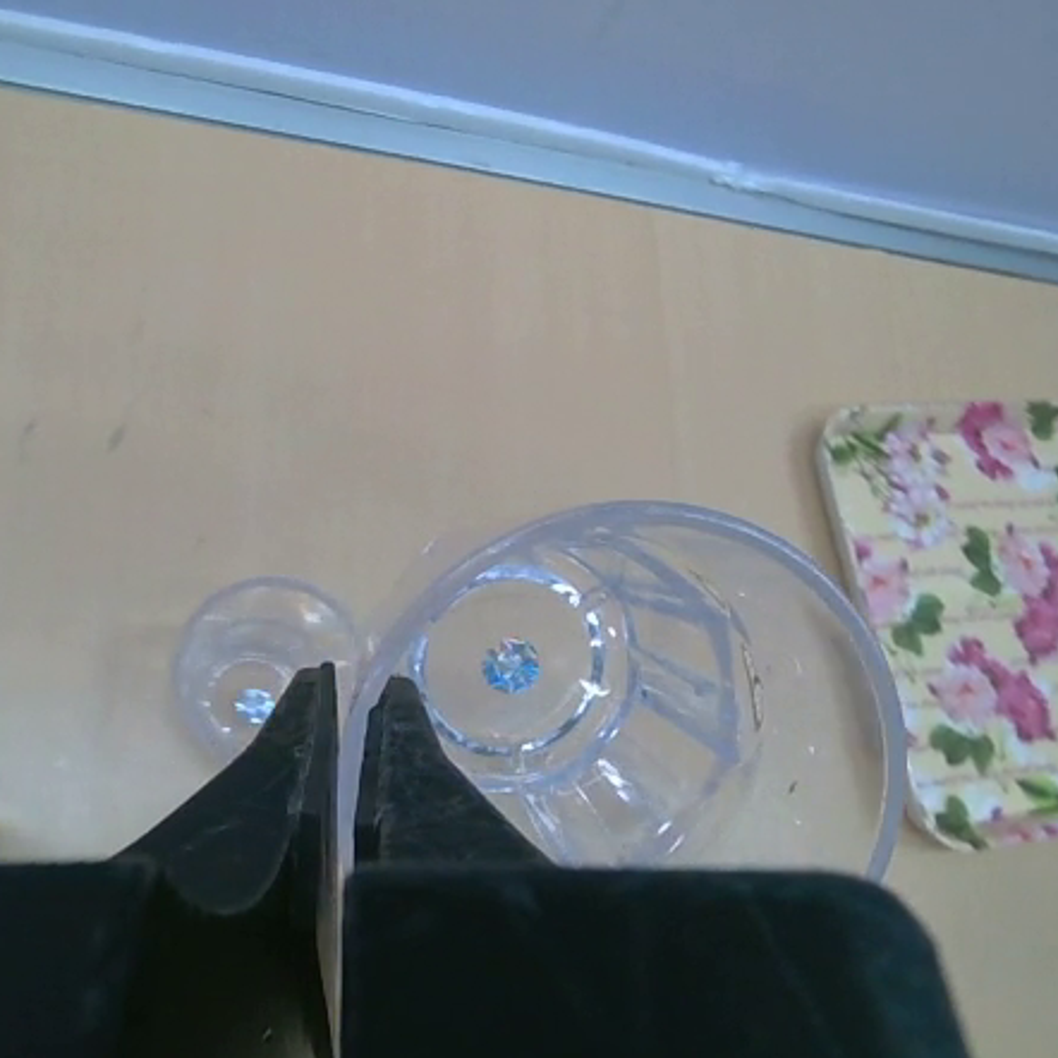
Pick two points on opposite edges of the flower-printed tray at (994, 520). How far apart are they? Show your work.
True size ~ 22.6 cm
Opposite edges: (987, 403), (987, 846)
Size in the image = 846 - 403 = 443 px
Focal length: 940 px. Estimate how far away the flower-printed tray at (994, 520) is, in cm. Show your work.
Distance = focal length * true size / size in the image = 940 * 22.6 / 443 = 48.0 cm
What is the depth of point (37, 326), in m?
0.379
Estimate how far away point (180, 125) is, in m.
0.421
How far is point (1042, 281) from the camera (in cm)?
56.5
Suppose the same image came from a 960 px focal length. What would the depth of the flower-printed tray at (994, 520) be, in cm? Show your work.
Distance = focal length * true size / size in the image = 960 * 22.6 / 443 = 49.0 cm
